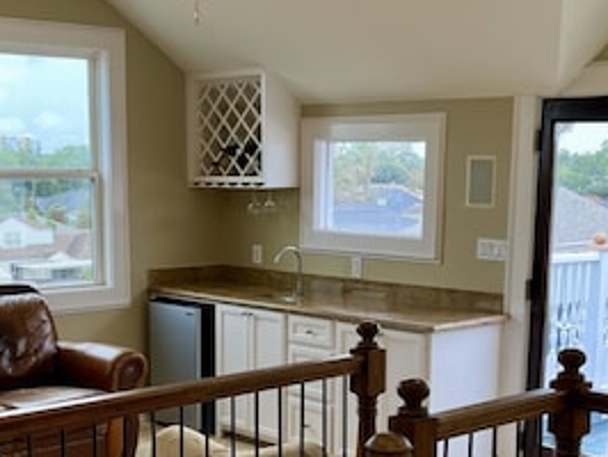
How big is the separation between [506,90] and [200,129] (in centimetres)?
226

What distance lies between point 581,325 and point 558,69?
134 centimetres

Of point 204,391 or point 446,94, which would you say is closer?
point 204,391

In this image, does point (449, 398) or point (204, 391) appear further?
point (449, 398)

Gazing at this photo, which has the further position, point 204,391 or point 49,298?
point 49,298

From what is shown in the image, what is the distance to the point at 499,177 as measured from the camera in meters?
5.88

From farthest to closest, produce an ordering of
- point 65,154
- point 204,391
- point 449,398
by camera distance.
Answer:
point 65,154 → point 449,398 → point 204,391

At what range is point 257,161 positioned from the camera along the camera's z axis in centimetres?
680

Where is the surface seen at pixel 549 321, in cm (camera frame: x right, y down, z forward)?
(131, 50, 581)

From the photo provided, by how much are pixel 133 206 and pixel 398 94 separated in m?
1.88

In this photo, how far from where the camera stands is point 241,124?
22.7ft

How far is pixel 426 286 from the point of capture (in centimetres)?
628

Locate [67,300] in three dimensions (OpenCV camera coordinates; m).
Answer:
(-1.47, 0.45, 6.70)

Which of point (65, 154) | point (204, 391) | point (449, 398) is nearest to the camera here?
point (204, 391)

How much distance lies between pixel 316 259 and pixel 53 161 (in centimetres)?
175

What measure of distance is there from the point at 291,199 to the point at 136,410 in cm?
414

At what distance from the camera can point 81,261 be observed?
6.89 meters

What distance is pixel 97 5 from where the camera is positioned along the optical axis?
676 cm

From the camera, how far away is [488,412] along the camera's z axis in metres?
2.81

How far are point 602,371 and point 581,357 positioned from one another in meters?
2.80

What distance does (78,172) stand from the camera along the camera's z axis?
268 inches

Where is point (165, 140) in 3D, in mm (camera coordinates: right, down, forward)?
(-907, -568, 7156)

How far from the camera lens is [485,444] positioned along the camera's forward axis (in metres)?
5.88
